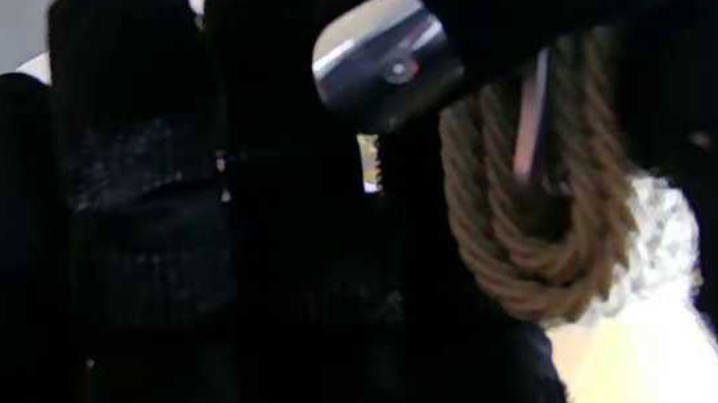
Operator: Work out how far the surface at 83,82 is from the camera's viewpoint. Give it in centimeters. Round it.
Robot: 8 centimeters.
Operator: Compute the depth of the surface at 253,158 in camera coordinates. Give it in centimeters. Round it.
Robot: 9 centimeters.
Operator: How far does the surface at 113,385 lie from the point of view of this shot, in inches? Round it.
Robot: 3 inches.
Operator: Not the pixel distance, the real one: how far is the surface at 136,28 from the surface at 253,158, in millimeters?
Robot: 22 millimeters.
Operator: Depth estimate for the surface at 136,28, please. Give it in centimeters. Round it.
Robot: 8 centimeters.
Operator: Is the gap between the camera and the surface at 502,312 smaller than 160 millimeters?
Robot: Yes.
